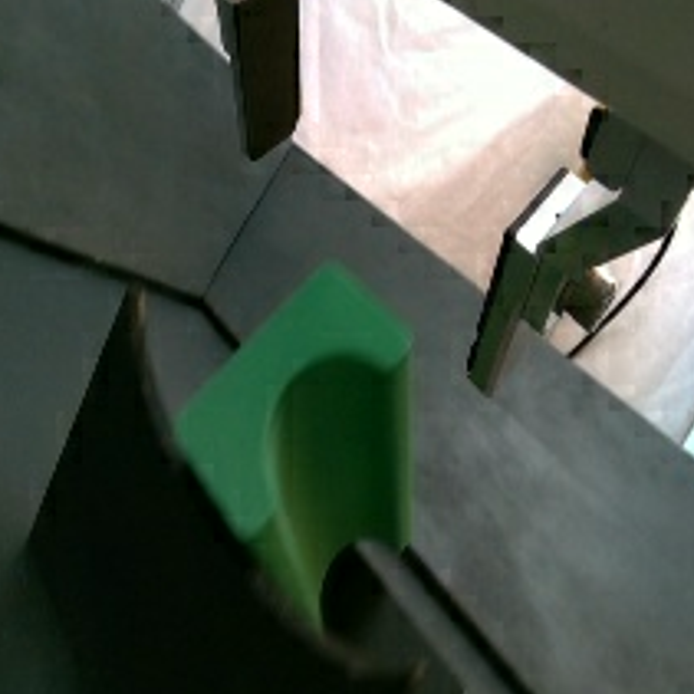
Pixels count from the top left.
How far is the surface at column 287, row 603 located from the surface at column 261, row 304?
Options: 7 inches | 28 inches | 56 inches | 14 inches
14 inches
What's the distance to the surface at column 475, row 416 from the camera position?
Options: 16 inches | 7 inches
16 inches
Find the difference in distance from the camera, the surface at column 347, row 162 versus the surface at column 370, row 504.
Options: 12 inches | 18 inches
18 inches
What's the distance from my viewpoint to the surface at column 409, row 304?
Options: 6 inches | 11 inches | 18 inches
18 inches
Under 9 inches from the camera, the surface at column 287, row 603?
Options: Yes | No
Yes
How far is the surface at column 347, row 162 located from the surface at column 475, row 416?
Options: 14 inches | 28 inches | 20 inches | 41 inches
14 inches
